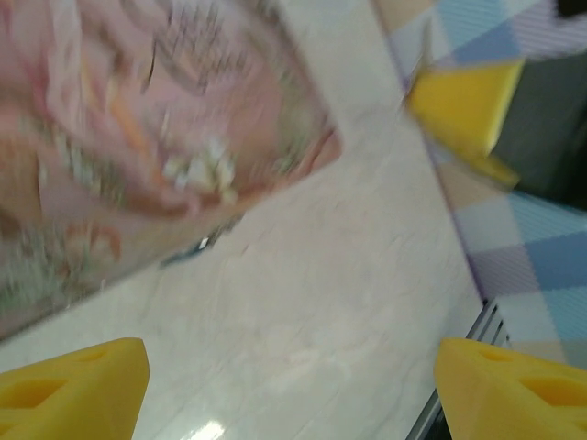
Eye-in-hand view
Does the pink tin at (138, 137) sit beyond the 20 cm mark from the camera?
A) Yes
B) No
B
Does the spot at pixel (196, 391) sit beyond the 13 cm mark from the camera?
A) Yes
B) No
A
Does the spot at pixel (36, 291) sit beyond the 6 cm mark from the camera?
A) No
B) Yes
B
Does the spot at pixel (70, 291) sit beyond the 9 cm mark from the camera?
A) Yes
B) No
A
